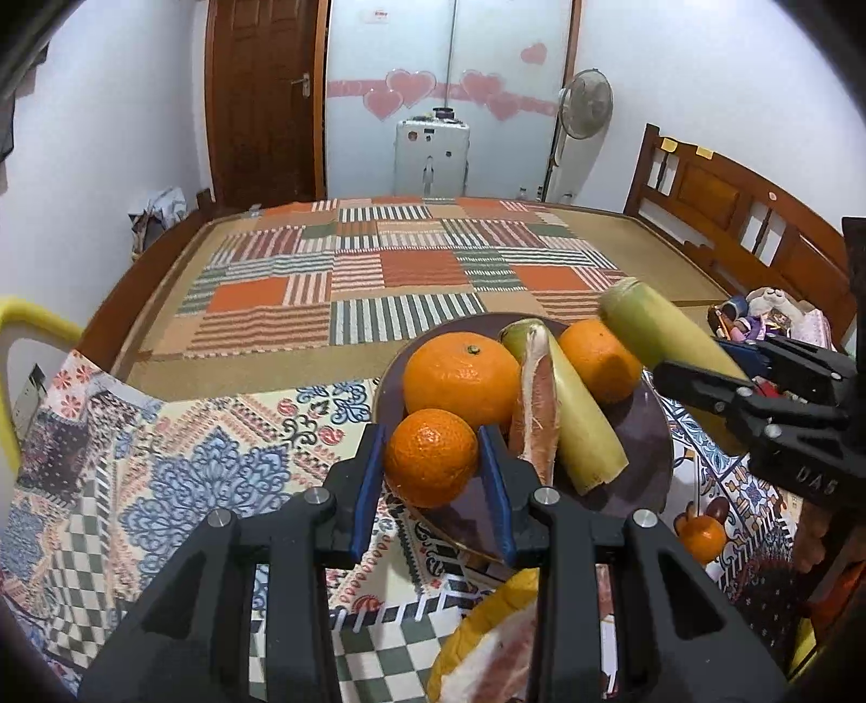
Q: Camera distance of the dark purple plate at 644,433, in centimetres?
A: 18.6 cm
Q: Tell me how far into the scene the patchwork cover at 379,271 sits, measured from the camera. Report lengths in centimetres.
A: 70.6 cm
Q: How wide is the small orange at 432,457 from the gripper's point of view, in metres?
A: 0.032 m
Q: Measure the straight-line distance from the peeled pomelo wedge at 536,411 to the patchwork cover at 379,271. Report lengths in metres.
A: 0.625 m
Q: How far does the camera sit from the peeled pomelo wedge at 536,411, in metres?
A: 0.135 m
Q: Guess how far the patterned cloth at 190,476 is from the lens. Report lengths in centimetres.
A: 15.9 cm
